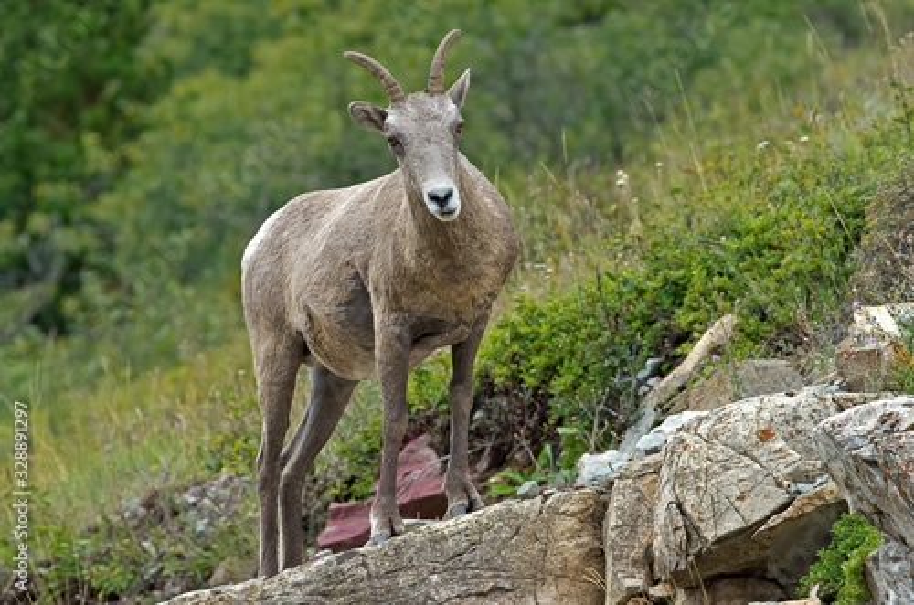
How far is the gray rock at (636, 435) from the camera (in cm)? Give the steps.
Edge pixels: (655, 407), (621, 457)
True span: about 30.0 cm
Span in pixels = sqrt((655 - 621)^2 + (457 - 407)^2) = 60 px
Focal length: about 2440 px
Depth = focal length * true span / span in pixels = 2440 * 30.0 / 60 = 1220.0 cm
